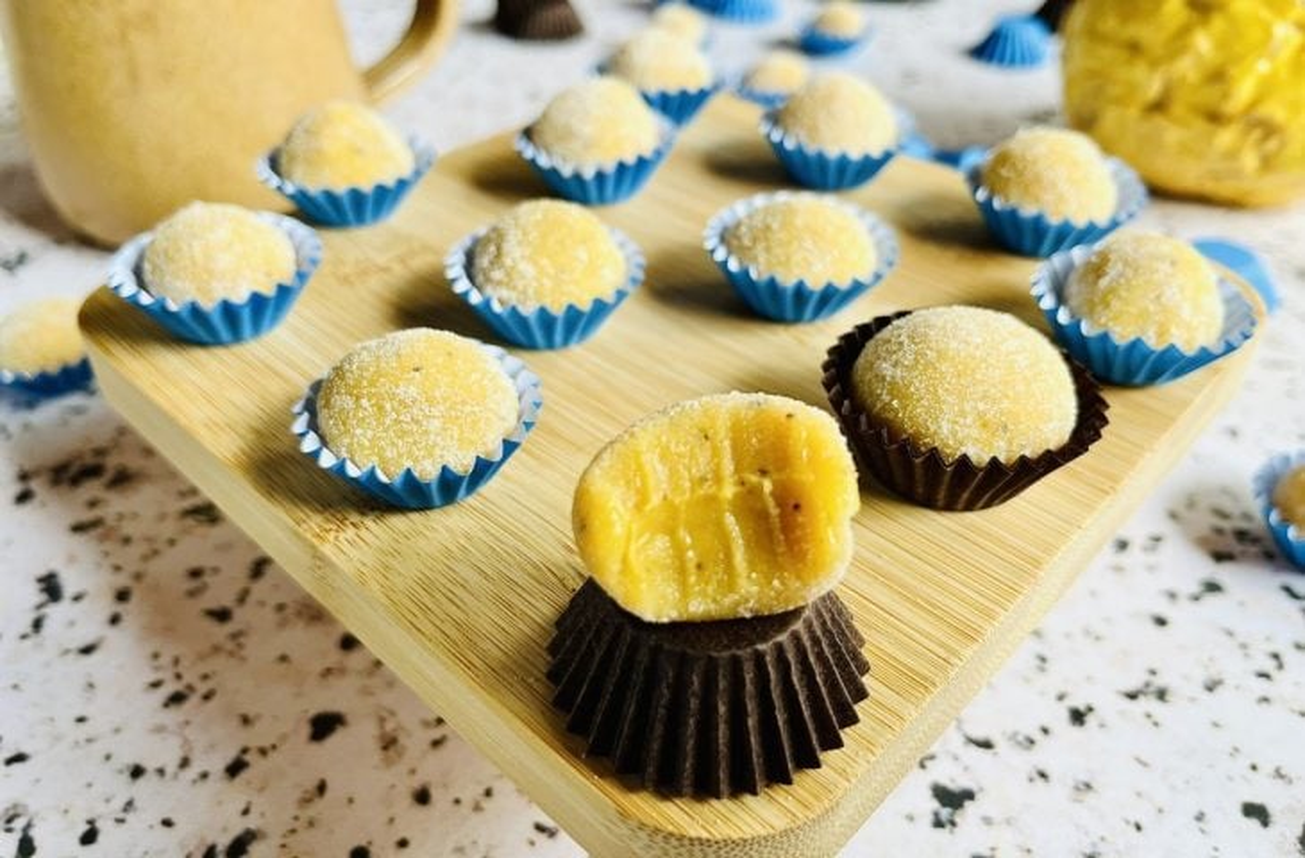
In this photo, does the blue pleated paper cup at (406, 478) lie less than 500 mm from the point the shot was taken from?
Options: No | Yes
Yes
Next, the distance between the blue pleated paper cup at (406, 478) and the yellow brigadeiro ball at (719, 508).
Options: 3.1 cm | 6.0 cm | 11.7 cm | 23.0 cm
6.0 cm
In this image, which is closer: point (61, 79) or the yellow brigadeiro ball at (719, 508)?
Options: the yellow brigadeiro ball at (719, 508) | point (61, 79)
the yellow brigadeiro ball at (719, 508)
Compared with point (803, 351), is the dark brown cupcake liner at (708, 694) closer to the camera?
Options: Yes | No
Yes
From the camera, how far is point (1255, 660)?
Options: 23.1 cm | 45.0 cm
23.1 cm
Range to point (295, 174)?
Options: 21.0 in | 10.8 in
10.8 in
